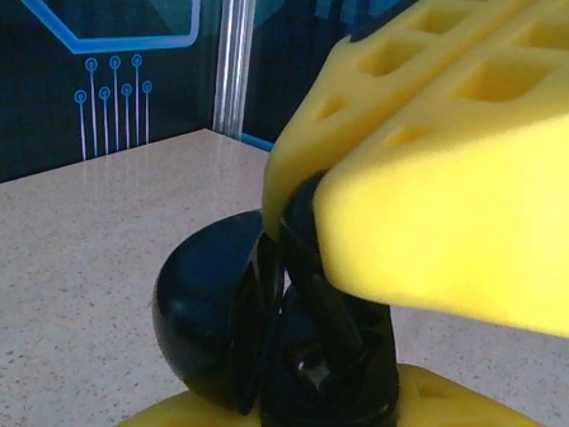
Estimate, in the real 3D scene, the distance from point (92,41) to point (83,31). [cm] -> 1.7 cm
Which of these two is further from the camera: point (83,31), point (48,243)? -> Point (83,31)
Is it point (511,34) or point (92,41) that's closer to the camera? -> Point (511,34)
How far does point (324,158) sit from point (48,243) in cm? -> 49.4 cm
